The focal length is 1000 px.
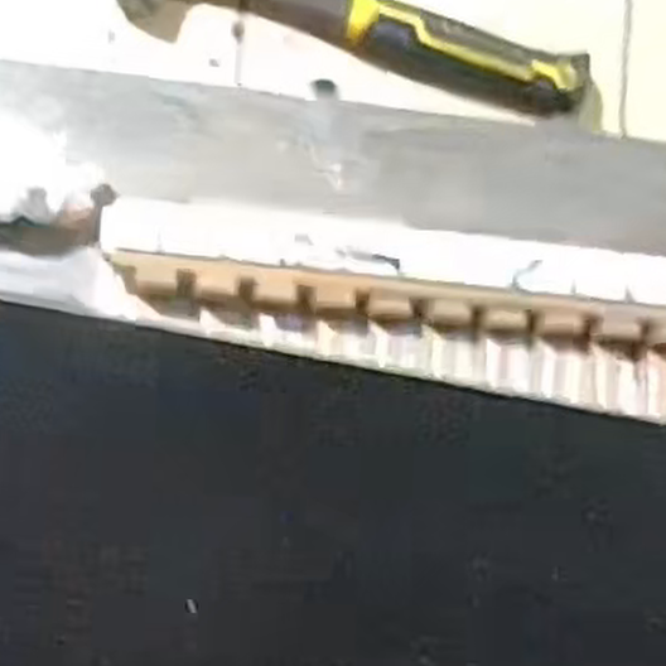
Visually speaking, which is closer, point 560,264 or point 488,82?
point 560,264

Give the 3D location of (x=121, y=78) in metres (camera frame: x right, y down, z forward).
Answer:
(-0.122, -0.143, 0.583)

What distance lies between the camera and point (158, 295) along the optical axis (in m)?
0.537

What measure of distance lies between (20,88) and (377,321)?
9.41 inches

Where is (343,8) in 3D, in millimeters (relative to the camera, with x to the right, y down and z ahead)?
(3, -184, 611)

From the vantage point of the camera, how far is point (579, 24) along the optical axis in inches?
26.52

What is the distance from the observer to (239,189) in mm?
592

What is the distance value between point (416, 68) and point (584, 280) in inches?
6.32

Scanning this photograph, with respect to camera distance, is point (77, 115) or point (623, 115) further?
point (623, 115)

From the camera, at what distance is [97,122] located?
577mm

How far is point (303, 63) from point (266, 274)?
15.2 centimetres

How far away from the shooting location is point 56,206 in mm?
540

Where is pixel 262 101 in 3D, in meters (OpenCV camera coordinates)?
(-0.042, -0.130, 0.594)

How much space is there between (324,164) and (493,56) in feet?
0.381

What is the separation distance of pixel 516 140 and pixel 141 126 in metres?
0.218

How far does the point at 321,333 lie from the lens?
21.80 inches

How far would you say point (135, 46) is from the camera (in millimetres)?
599

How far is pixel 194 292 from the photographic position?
1.746 ft

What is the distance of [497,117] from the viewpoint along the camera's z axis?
2.036 feet

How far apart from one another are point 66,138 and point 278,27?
0.468ft
